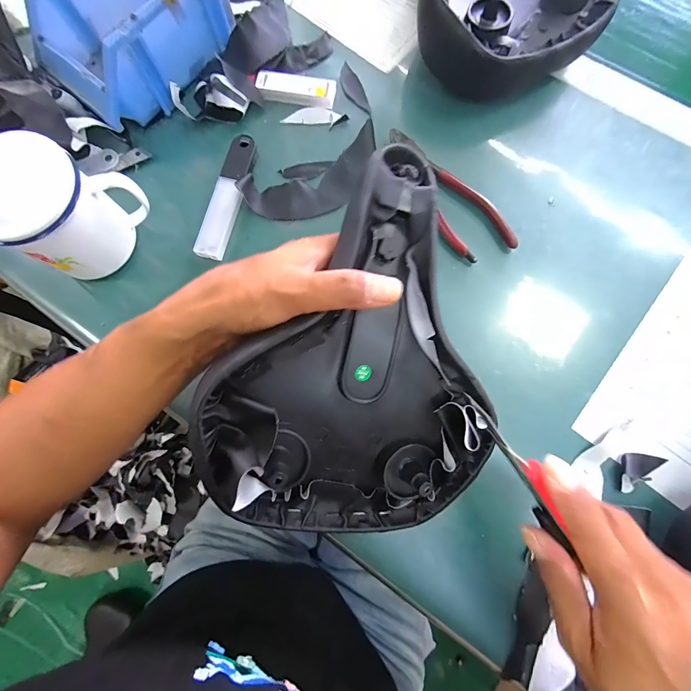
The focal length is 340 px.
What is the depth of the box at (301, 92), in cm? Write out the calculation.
Edges: (255, 84), (335, 95)
Real size ≈ 8.3 cm
Size in pixels = √((335 - 255)² + (95 - 84)²) = 81 px
Distance = focal length × real size / size in pixels = 340 × 8.3 / 81 = 34.8 cm
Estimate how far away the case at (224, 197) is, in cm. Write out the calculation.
Edges: (249, 136), (206, 258)
Real size ≈ 12.6 cm
Size in pixels = √((249 - 206)² + (258 - 136)²) = 129 px
Distance = focal length × real size / size in pixels = 340 × 12.6 / 129 = 33.2 cm
